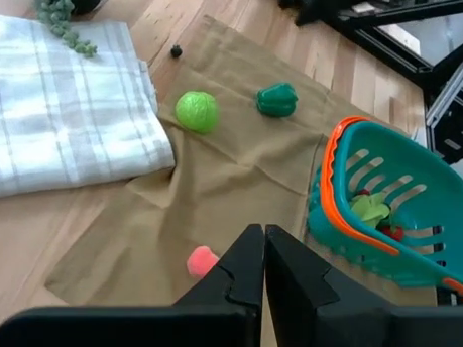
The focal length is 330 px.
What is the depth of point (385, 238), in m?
0.324
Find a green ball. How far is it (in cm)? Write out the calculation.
Position in the image: (195, 109)
Edges: (176, 112), (217, 112)
Span in the image = 217 - 176 = 41 px
Real span ~ 4.8 cm
Distance = focal length * real span / span in the image = 330 * 4.8 / 41 = 38.6 cm
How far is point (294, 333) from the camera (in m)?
0.072
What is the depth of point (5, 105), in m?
0.300
